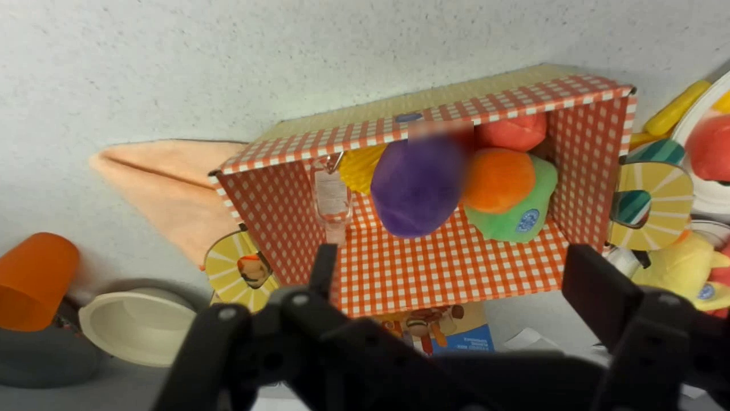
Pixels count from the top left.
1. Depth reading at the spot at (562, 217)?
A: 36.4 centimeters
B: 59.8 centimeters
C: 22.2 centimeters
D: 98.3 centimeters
A
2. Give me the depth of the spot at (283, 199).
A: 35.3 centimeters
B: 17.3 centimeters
A
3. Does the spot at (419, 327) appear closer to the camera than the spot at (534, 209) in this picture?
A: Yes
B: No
B
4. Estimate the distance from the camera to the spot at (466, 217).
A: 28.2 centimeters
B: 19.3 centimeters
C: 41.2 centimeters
C
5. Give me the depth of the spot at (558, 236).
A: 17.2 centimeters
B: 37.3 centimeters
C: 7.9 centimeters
B
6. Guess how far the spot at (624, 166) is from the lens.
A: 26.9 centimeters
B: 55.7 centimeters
A
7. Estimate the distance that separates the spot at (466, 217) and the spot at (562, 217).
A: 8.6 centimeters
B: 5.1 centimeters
A
